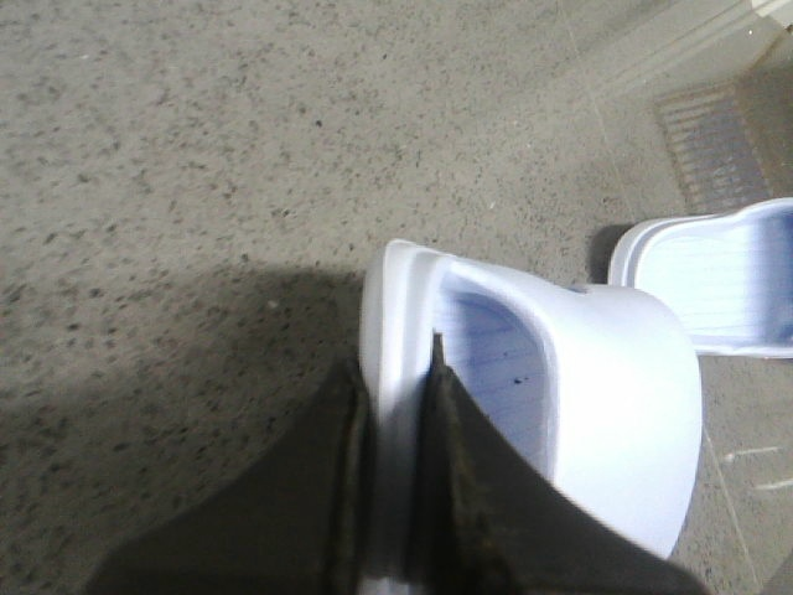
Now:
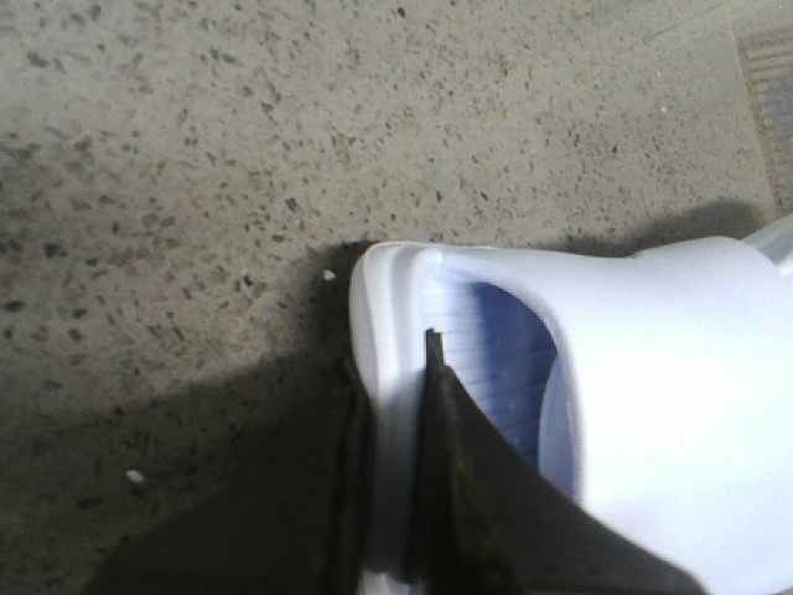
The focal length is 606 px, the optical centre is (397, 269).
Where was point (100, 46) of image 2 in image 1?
[120, 167]
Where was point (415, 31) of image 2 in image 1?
[330, 136]
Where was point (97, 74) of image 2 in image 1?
[118, 184]
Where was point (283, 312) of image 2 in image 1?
[241, 328]
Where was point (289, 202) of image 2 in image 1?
[243, 256]
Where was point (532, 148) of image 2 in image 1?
[423, 209]
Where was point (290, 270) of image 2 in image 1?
[245, 301]
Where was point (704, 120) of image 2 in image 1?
[571, 179]
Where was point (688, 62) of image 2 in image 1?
[556, 135]
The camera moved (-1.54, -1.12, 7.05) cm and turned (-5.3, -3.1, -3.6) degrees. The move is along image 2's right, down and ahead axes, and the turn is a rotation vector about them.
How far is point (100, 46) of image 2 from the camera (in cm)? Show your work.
In image 1: (120, 167)
Lens distortion: small
Corrected for the turn = (120, 167) rotated by (5.3, 3.1, 3.6) degrees = (162, 95)
Parallax in x = 162 - 100 = 62 px
Pixels from centre = 162 - 397 = -235 px
Depth = (focal length * move right - pixels from centre * move ahead) / parallax = (606 * (-1.54) - (-235) * 7.05) / 62 = (-933.24 - (-1656.75)) / 62 = 723.51 / 62 = 11.7 cm
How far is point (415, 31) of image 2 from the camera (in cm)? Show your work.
In image 1: (330, 136)
Lens distortion: small
Corrected for the turn = (330, 136) rotated by (5.3, 3.1, 3.6) degrees = (372, 74)
Parallax in x = 372 - 415 = -43 px
Pixels from centre = 372 - 397 = -25 px
Depth = (focal length * move right - pixels from centre * move ahead) / parallax = (606 * (-1.54) - (-25) * 7.05) / (-43) = (-933.24 - (-176.25)) / (-43) = -756.99 / (-43) = 17.6 cm
